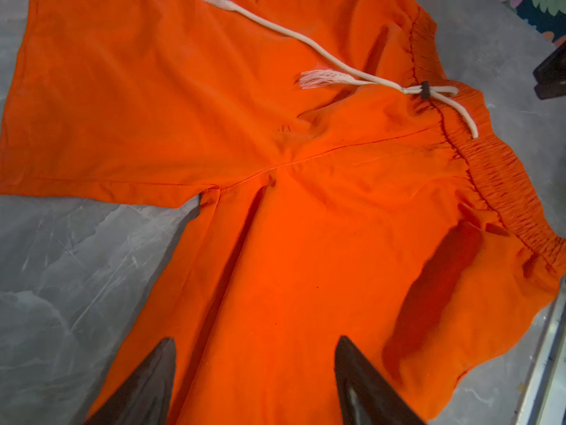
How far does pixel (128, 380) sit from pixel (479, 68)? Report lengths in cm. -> 51.7 cm
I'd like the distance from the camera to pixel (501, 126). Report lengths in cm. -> 35.7 cm
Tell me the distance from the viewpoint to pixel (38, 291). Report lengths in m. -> 0.171 m
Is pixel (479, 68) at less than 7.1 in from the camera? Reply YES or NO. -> NO
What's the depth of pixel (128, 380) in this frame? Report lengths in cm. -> 6.5 cm
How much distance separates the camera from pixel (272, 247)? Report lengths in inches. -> 8.8 in
